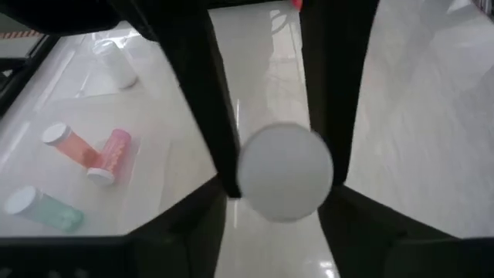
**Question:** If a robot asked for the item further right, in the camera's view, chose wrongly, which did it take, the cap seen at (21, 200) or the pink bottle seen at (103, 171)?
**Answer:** The cap.

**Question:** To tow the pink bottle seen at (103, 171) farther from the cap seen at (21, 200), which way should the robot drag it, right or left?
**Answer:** Right.

